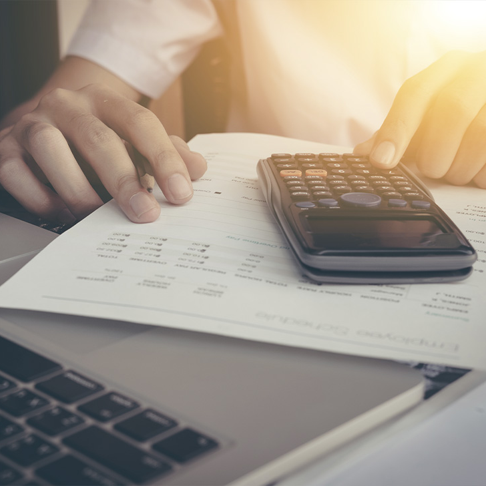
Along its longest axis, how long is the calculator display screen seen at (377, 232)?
Judging from the image, the calculator display screen seen at (377, 232) is about 7.3 cm long.
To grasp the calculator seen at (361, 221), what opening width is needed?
The calculator seen at (361, 221) is approximately 6.6 cm in width.
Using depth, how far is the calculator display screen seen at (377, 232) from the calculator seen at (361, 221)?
Going straight from the calculator display screen seen at (377, 232) to the calculator seen at (361, 221) covers 1.6 cm.
